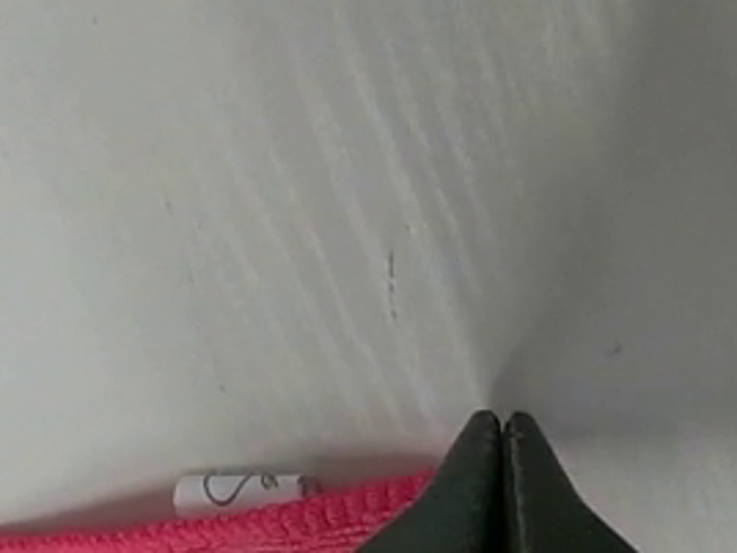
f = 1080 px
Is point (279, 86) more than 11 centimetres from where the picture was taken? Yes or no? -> Yes.
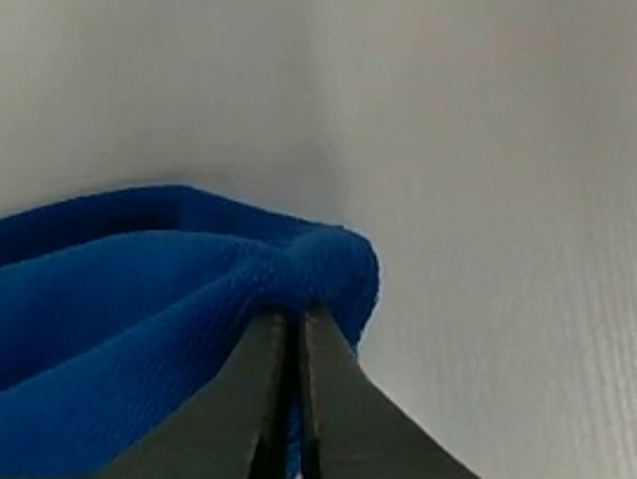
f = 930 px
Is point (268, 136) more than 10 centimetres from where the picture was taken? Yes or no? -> Yes.
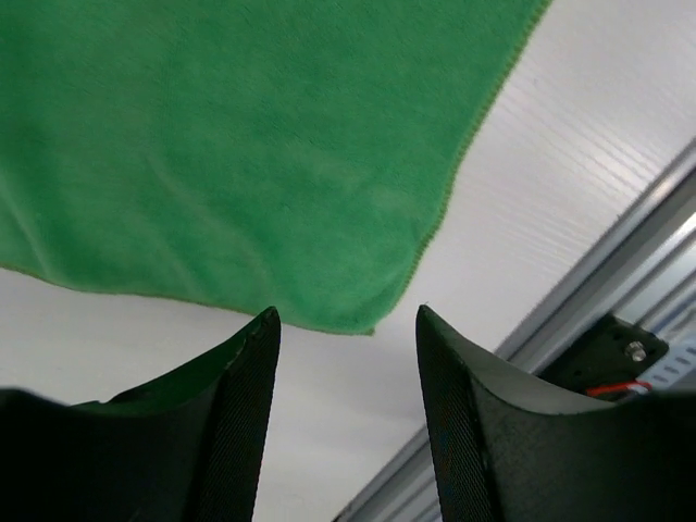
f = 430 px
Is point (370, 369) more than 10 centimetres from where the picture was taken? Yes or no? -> Yes.
